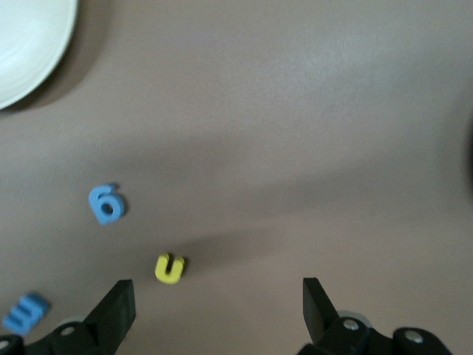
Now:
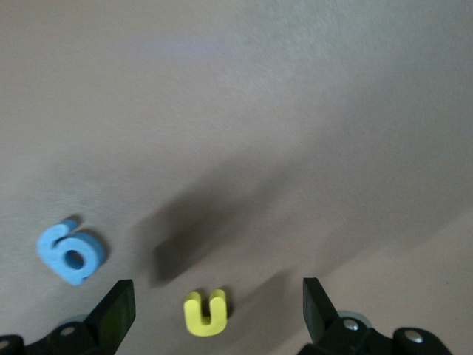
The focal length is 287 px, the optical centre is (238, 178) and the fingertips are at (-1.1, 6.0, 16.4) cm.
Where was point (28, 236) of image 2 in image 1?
[84, 186]
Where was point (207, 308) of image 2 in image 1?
[170, 265]
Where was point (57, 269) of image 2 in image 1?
[95, 212]
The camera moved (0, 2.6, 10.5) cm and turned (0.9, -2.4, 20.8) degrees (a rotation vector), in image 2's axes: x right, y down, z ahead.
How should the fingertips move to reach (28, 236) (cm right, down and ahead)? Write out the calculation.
Same point in image 1: (84, 186)
Lens distortion: small
Without the rotation = (84, 186) rotated by (-0.9, 2.4, -20.8) degrees = (112, 241)
Shift in x = 112 − 28 = 84 px
Pixels from centre = 112 − 238 = -126 px
Depth = (focal length × move right − pixels from centre × move ahead) / shift = (287 × 0 − (-126) × 10.5) / 84 = (0 − (-1323)) / 84 = 1323 / 84 = 15.8 cm
Right of the camera = (x − centre x) × depth / focal length = (28 − 238) × 15.8 / 287 = -11.6 cm
Down from the camera = (y − centre y) × depth / focal length = (236 − 178) × 15.8 / 287 = 3.2 cm
Offset = (right, down, depth) − fingertips = (-11.6, 3.2, 15.8) − (-1.1, 6.0, 16.4) = (-10.5, -2.8, -0.6) cm
Would the fingertips close on that exact spot? no
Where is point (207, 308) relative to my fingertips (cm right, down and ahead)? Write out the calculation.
Same point in image 1: (170, 265)
Lens distortion: small
Without the rotation = (170, 265) rotated by (-0.9, 2.4, -20.8) degrees = (218, 286)
Shift in y = 286 − 308 = -22 px
Pixels from centre = 286 − 178 = 108 px
Depth = (focal length × move down − pixels from centre × move ahead) / shift = (287 × 2.6 − 108 × 10.5) / (-22) = (746.2 − 1134) / (-22) = -387.8 / (-22) = 17.6 cm
Right of the camera = (x − centre x) × depth / focal length = (207 − 238) × 17.6 / 287 = -1.9 cm
Down from the camera = (y − centre y) × depth / focal length = (308 − 178) × 17.6 / 287 = 8.0 cm
Offset = (right, down, depth) − fingertips = (-1.9, 8.0, 17.6) − (-1.1, 6.0, 16.4) = (-0.8, 2.0, 1.2) cm
Would the fingertips close on that exact spot? no
